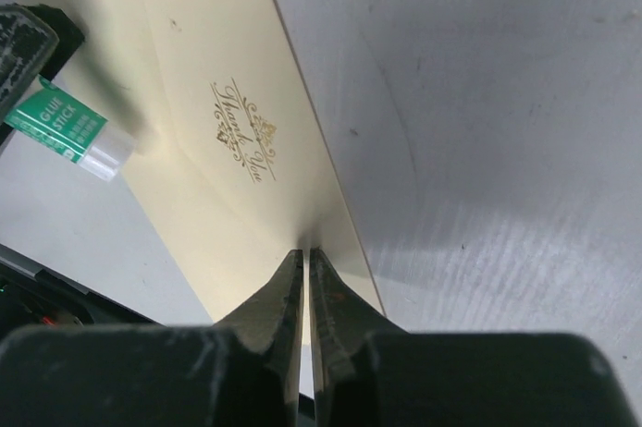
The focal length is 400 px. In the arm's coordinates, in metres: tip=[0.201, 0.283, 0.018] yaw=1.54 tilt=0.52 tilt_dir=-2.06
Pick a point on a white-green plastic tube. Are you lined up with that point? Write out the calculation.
White-green plastic tube: at (51, 116)
Spot straight below the gripper: (310, 250)
Error right in the image ≈ -0.083 m
Error up in the image ≈ 0.049 m
Image right, in the arm's axes = (cos(yaw), sin(yaw)) = (cos(1.54), sin(1.54)) = (0.031, 1.000)
Image up, in the arm's axes = (-sin(yaw), cos(yaw)) = (-1.000, 0.031)
Move = error right · image right + error up · image up = -0.083 · (0.031, 1.000) + 0.049 · (-1.000, 0.031) = (-0.052, -0.081) m
Goal = tip + move = (0.201, 0.283) + (-0.052, -0.081) = (0.149, 0.202) m
Distance to move = √((-0.052)² + (-0.081)²) = 0.096 m
Lined up (within 0.02 m)? 0.096 ≥ 0.02, so no
